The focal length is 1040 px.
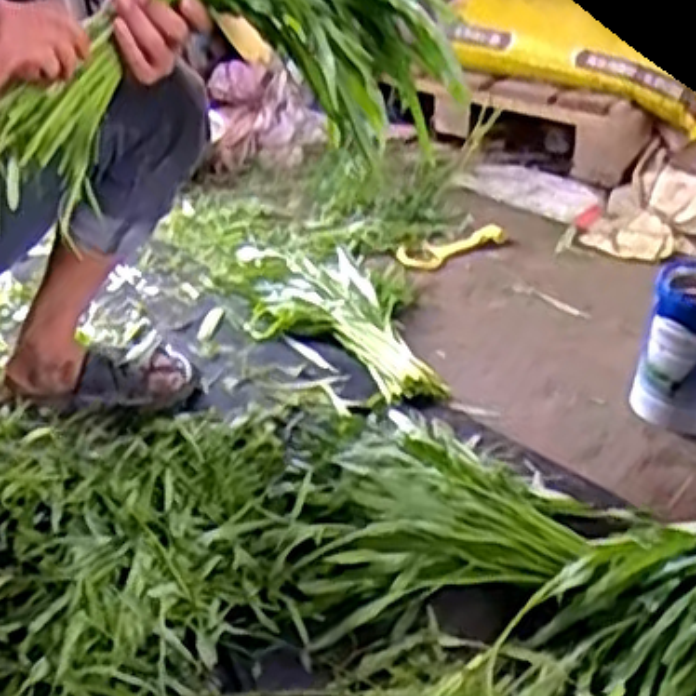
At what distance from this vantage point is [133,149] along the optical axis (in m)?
1.233

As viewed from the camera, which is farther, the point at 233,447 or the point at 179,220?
the point at 179,220

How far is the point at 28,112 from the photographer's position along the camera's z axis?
1017 millimetres

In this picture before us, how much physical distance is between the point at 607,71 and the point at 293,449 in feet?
3.696

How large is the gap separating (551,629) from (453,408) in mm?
397

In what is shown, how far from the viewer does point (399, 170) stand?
2.218 metres

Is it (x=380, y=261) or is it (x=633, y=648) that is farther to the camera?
(x=380, y=261)

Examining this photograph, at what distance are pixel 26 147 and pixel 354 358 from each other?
2.070 ft

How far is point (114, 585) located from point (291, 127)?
5.141ft

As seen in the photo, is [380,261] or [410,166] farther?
[410,166]

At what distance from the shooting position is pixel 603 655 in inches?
39.78

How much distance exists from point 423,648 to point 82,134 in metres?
0.631

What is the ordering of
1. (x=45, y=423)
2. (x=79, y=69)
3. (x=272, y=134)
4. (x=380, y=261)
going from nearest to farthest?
(x=79, y=69) → (x=45, y=423) → (x=380, y=261) → (x=272, y=134)

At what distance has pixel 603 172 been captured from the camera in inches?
82.11

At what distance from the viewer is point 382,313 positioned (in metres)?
1.578

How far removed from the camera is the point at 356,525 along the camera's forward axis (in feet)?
3.694

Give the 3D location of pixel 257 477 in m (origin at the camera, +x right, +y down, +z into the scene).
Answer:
(-0.110, 0.157, 1.254)

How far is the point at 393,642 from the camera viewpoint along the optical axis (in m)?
1.070

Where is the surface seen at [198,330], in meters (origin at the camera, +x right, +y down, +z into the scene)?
(-0.227, -0.027, 1.572)

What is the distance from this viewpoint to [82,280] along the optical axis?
138.5cm

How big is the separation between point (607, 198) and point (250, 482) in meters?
1.097

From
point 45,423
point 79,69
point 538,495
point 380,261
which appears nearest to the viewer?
point 79,69

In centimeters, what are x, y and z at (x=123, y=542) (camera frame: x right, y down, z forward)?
(-25.4, 22.1, 115.9)
